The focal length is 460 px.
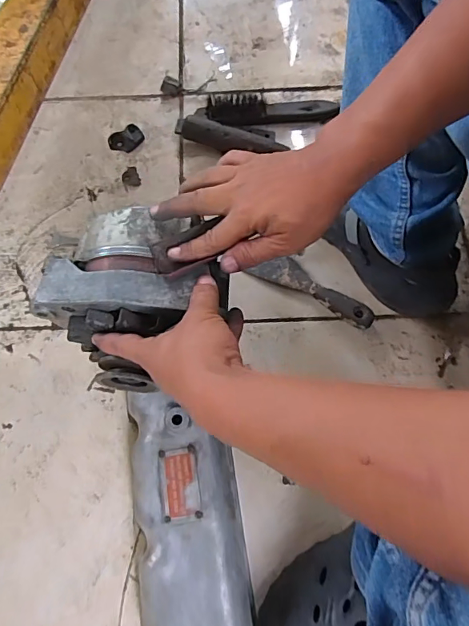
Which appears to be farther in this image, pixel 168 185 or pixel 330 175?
pixel 168 185

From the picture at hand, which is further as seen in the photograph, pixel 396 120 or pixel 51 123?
pixel 51 123

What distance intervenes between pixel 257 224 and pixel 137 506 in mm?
328

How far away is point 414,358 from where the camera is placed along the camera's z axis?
2.018 ft

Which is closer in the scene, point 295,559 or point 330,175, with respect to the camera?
point 330,175

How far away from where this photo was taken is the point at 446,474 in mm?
187

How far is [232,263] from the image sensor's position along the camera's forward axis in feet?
1.267

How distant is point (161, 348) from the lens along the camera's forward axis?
1.107ft

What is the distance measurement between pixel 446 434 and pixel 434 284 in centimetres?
40.4

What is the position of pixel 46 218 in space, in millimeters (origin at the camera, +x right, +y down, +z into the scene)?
(-282, -143, 661)

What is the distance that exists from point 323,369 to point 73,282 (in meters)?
0.348

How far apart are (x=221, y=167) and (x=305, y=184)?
9.0 centimetres

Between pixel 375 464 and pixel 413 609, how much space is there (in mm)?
61

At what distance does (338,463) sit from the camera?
221mm

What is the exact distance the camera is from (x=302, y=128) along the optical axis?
0.723 meters

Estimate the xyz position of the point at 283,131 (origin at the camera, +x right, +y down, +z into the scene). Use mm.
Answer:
(79, -296, 723)

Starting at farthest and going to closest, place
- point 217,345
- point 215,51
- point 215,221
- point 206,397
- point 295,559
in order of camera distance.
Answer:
point 215,51
point 295,559
point 215,221
point 217,345
point 206,397

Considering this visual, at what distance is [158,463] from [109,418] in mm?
116

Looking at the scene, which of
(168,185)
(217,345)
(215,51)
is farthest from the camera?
(215,51)

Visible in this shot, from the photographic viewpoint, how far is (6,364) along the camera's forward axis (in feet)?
1.940

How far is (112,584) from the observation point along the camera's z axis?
1.718 ft

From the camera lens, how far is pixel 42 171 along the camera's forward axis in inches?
27.02

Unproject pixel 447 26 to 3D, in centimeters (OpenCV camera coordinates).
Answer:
(13.4, -18.1, 27.9)
